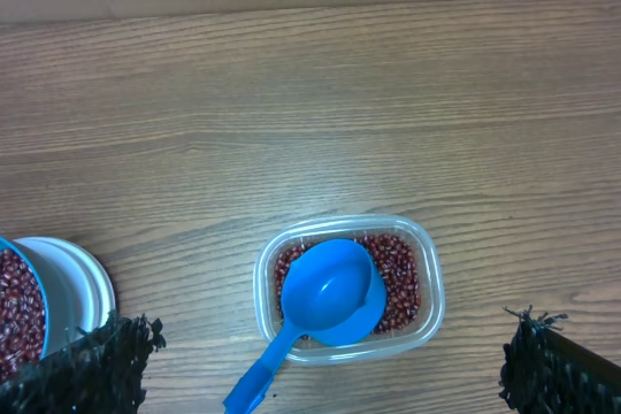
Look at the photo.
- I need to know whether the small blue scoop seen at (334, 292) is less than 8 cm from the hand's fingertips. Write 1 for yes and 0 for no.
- 0
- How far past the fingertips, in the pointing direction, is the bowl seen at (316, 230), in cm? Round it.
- About 22 cm, forward only.
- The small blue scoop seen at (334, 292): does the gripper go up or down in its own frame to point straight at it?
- The gripper should go down.
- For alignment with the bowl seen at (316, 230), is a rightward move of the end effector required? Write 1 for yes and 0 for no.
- 0
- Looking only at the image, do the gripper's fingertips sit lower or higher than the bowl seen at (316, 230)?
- The gripper's fingertips are lower in the image.
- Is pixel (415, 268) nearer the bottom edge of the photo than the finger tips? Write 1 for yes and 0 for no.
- 0.
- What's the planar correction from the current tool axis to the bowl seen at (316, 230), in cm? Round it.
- Move 2 cm left and 8 cm down.
